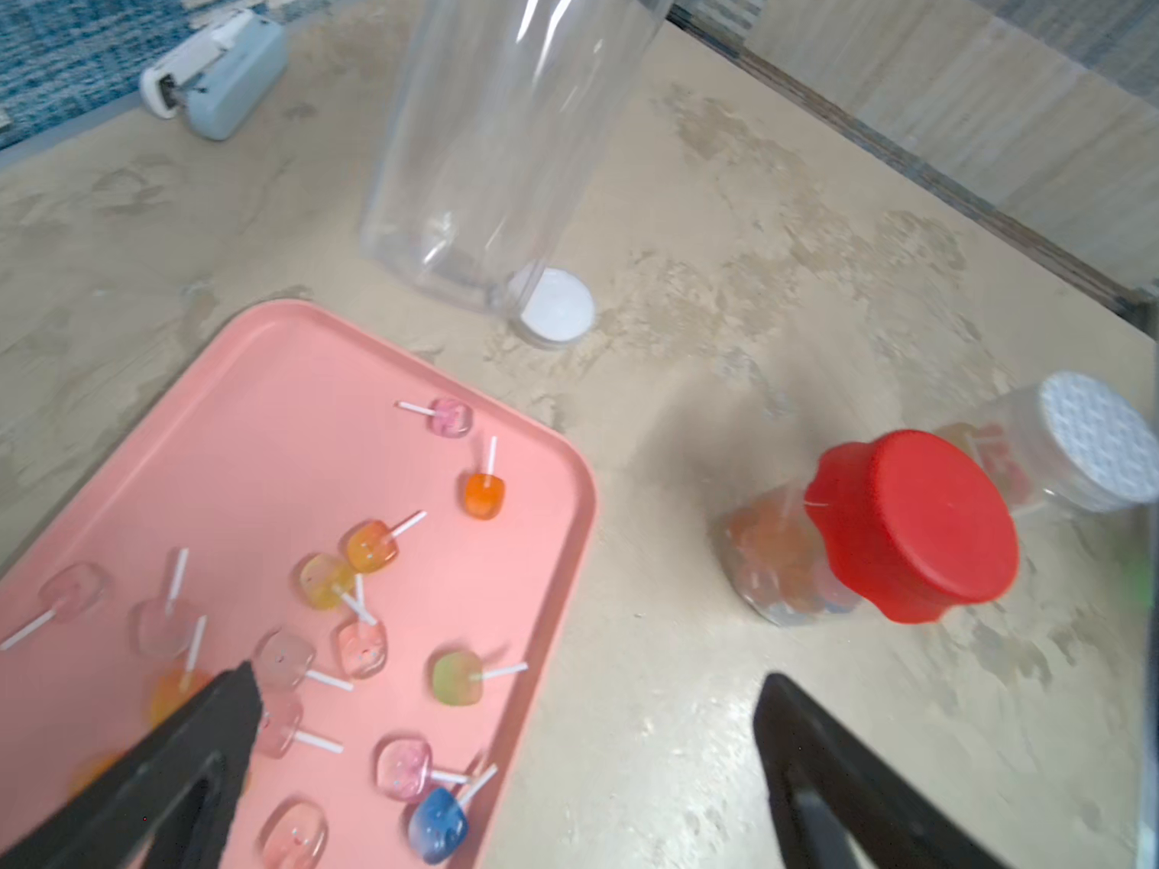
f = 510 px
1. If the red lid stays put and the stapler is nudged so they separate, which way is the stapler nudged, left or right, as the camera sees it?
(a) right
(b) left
b
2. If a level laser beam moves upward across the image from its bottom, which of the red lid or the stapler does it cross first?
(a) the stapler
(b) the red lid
b
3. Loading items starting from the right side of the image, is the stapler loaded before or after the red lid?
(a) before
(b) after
b
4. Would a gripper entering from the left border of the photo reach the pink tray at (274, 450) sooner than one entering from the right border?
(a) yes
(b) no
a
